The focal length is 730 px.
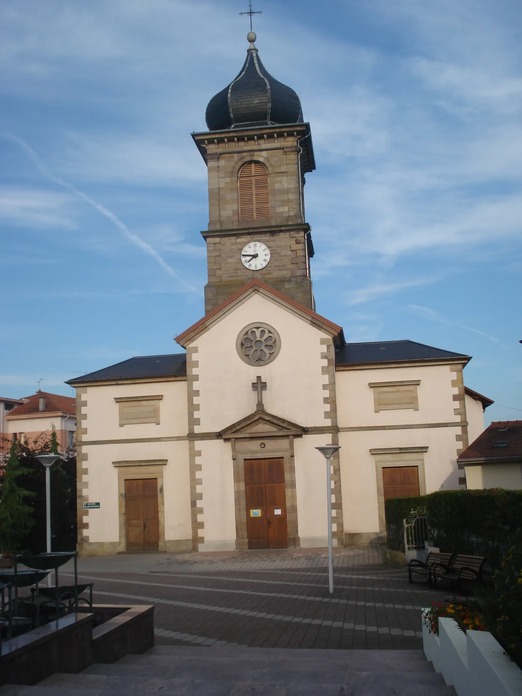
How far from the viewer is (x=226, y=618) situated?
40.3ft

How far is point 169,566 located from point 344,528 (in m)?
6.81

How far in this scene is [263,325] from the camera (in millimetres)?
26547

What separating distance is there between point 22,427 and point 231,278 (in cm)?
4116

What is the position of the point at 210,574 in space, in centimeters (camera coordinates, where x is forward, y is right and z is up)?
(1978, -137, -618)

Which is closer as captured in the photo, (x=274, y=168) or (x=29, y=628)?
(x=29, y=628)

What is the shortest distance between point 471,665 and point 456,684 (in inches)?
35.4

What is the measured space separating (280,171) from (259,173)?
0.94 metres

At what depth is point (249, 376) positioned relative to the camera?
2620 cm

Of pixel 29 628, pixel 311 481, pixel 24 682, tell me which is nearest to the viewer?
pixel 24 682

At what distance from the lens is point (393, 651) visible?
8734 mm

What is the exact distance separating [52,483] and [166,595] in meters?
16.3

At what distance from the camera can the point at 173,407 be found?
27422mm

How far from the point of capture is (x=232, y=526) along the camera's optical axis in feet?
83.0

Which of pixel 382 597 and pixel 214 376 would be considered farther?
pixel 214 376

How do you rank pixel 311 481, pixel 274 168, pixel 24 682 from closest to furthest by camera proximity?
pixel 24 682 → pixel 311 481 → pixel 274 168

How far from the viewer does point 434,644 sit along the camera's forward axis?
7.76 metres

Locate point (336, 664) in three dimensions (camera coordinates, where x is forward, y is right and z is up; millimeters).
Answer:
(7961, 833, -3467)

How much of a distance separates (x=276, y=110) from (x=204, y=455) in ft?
51.7

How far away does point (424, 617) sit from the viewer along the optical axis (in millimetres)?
8180

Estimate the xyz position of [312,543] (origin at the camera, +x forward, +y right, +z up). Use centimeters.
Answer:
(2484, 177, -668)

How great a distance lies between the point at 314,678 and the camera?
730 cm

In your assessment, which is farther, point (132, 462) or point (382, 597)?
point (132, 462)
